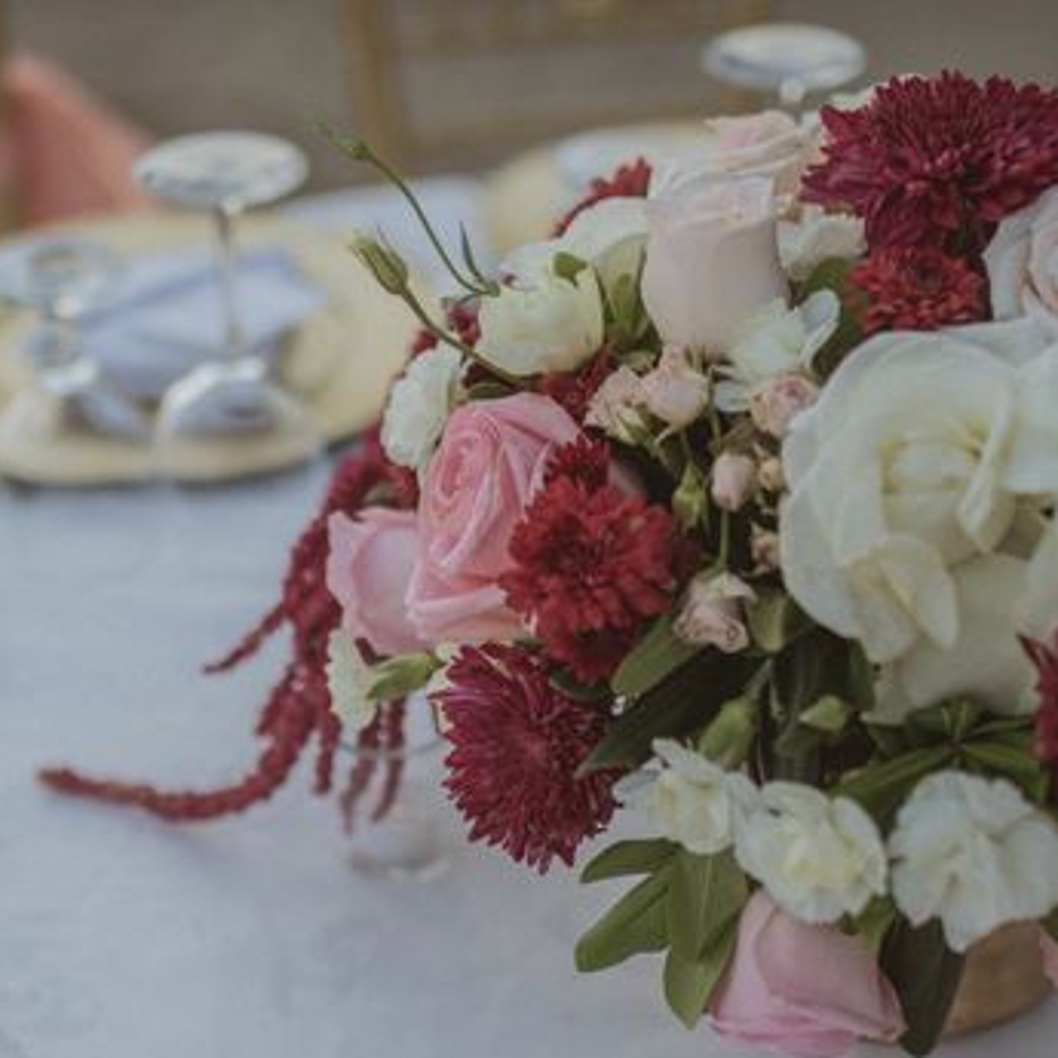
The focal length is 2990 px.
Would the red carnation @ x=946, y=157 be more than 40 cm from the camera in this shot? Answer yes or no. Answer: Yes.
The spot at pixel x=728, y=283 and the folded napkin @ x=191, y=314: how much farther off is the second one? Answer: 64.4 cm.
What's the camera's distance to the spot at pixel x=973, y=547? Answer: 94.2 cm.
